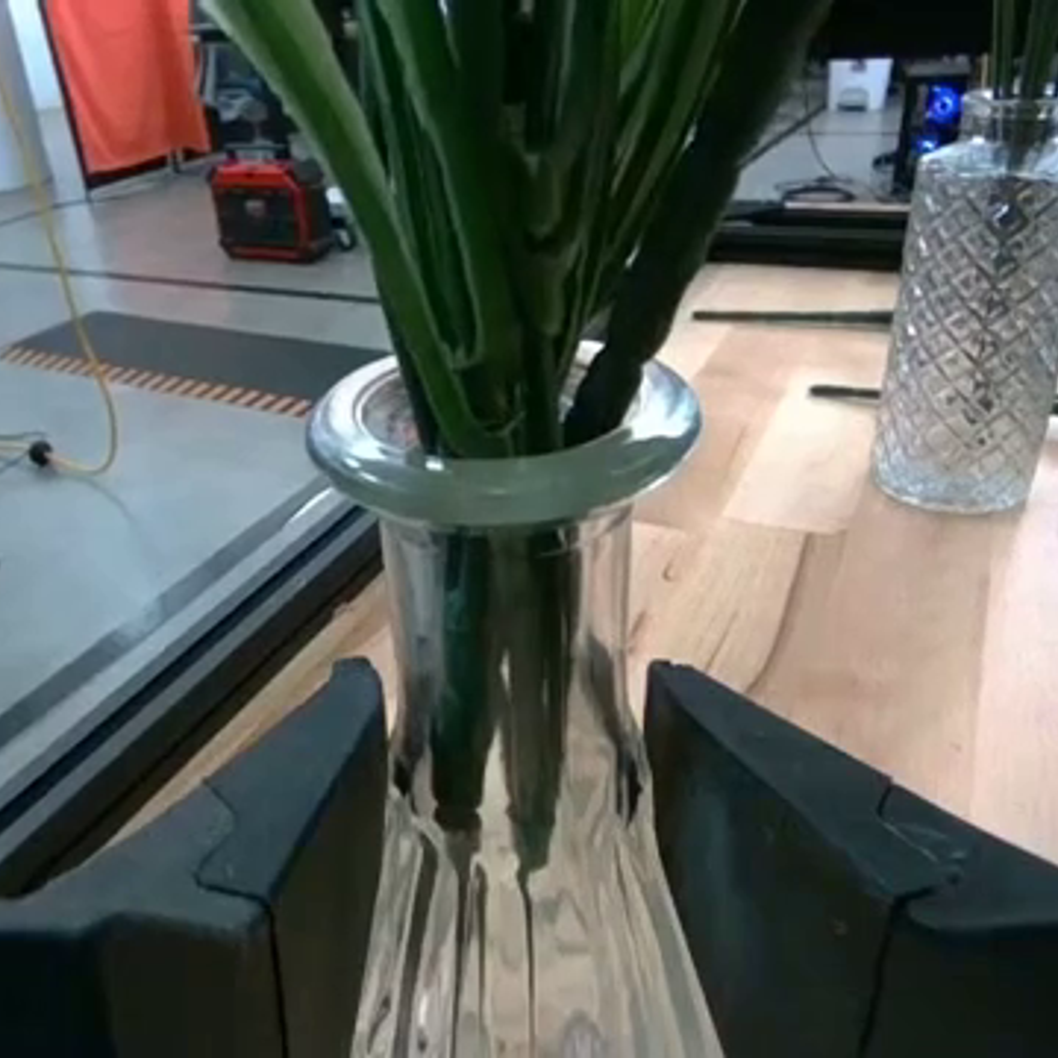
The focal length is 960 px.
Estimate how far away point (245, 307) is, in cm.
347.5
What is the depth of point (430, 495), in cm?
8.0
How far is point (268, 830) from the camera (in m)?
0.067
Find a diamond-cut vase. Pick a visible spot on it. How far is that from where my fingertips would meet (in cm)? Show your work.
Where the fingertips would meet: at (520, 703), depth ≈ 11.0 cm
Diamond-cut vase: at (1015, 186), depth ≈ 28.5 cm
Ahead = object depth - fingertip depth = 28.5 - 11.0 = 17.5 cm
Right of the fingertips ≈ 16.7 cm
Down from the fingertips ≈ -12.5 cm
Total distance = √(ahead² + right² + down²) = √(17.5² + 16.7² + (-12.5)²) = 27.2 cm
